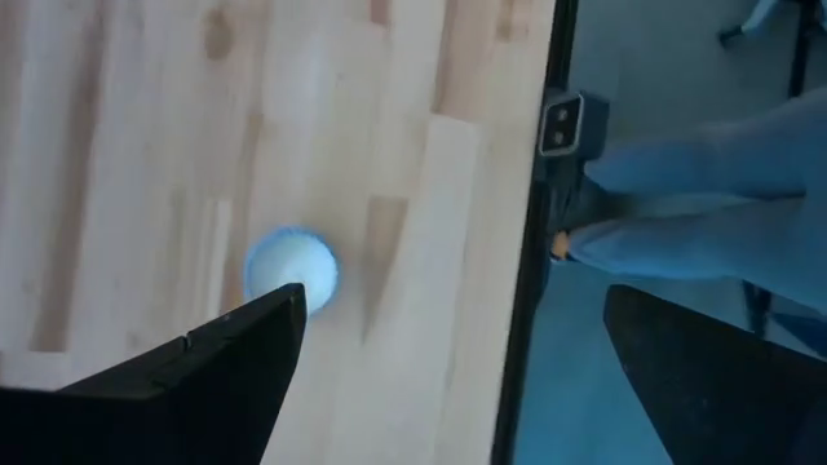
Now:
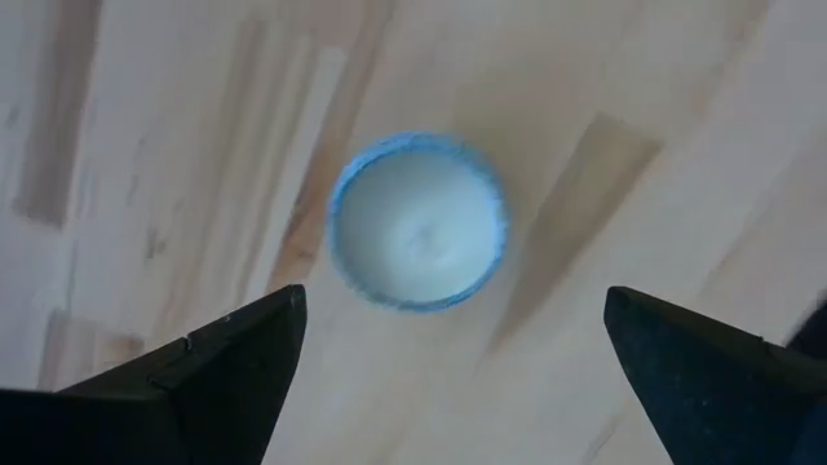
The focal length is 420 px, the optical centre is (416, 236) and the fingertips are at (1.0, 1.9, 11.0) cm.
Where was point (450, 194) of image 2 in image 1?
[305, 252]
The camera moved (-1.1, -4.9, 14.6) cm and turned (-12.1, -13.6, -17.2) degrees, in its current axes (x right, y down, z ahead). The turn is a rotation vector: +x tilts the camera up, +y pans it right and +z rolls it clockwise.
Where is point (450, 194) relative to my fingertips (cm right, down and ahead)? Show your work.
Same point in image 1: (305, 252)
Lens distortion: small
Without the rotation = (305, 252) rotated by (12.1, 13.6, 17.2) degrees = (418, 146)
Disparity in y = 146 - 194 = -48 px
Pixels from centre = 146 - 236 = -90 px
Depth = (focal length * move down - pixels from centre * move ahead) / disparity = (420 * (-4.9) - (-90) * 14.6) / (-48) = (-2058 - (-1314)) / (-48) = -744 / (-48) = 15.5 cm
Right of the camera = (x - centre x) * depth / focal length = (450 - 416) * 15.5 / 420 = 1.3 cm
Down from the camera = (y - centre y) * depth / focal length = (194 - 236) * 15.5 / 420 = -1.6 cm
From the fingertips = (right, down, depth) - fingertips = (1.3, -1.6, 15.5) - (1.0, 1.9, 11.0) = (0.3, -3.5, 4.5) cm
Between the fingers? no
